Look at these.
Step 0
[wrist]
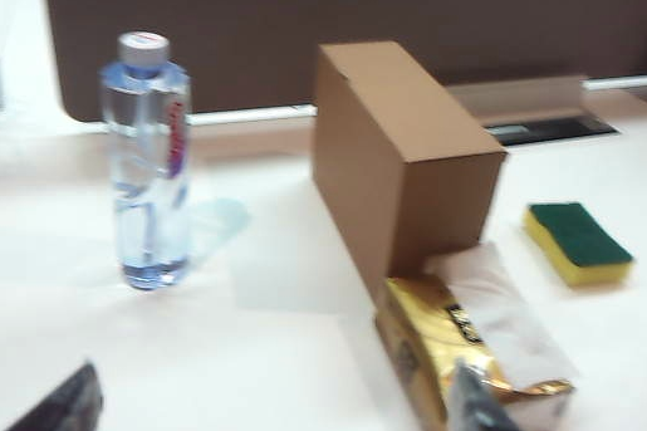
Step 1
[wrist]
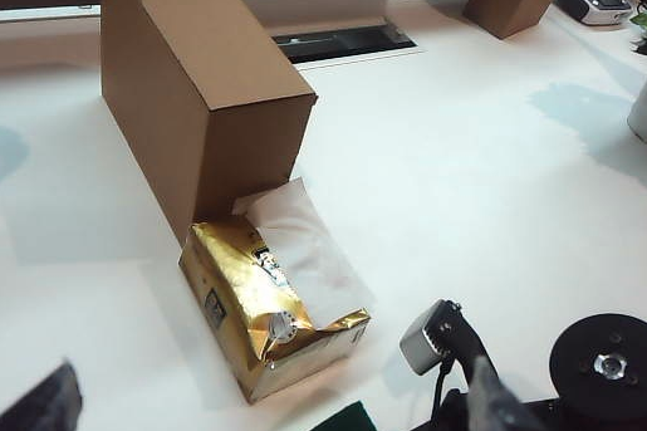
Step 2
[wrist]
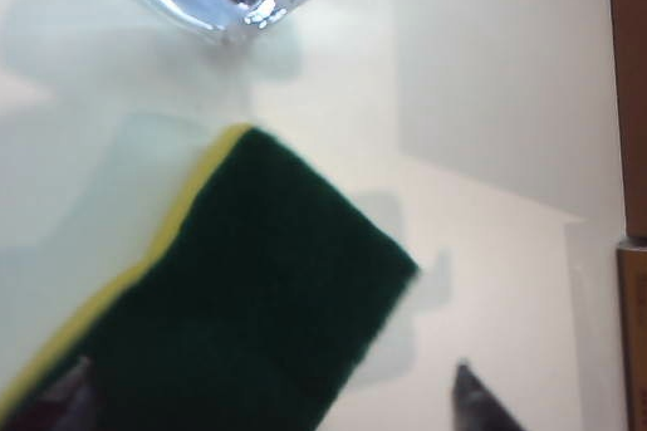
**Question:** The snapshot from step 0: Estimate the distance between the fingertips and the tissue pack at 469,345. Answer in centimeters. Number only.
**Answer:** 36.6

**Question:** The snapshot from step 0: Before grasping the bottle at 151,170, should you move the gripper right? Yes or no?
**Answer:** no

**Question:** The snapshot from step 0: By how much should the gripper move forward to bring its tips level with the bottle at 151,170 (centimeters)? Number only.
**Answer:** 33.3

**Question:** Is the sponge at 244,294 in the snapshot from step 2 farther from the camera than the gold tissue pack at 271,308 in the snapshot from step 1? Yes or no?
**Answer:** no

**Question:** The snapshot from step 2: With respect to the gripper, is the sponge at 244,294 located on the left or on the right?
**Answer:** left

